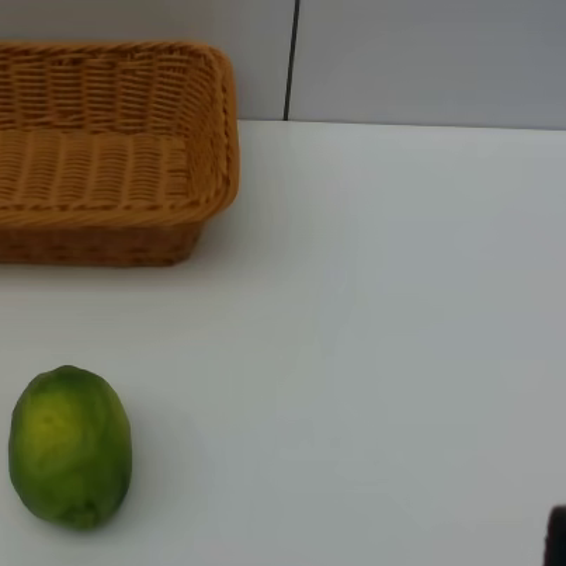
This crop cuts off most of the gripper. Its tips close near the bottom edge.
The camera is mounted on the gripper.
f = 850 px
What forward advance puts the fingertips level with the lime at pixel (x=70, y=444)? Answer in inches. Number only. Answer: 9.4
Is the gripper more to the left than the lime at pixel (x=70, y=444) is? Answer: nope
